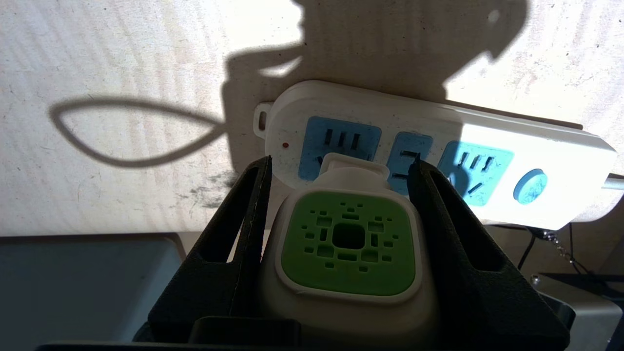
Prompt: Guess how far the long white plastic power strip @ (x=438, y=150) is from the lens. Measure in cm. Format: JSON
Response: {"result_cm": 15.4}

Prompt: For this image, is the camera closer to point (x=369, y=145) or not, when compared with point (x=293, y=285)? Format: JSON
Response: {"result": false}

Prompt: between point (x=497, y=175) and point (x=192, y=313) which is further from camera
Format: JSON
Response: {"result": "point (x=497, y=175)"}

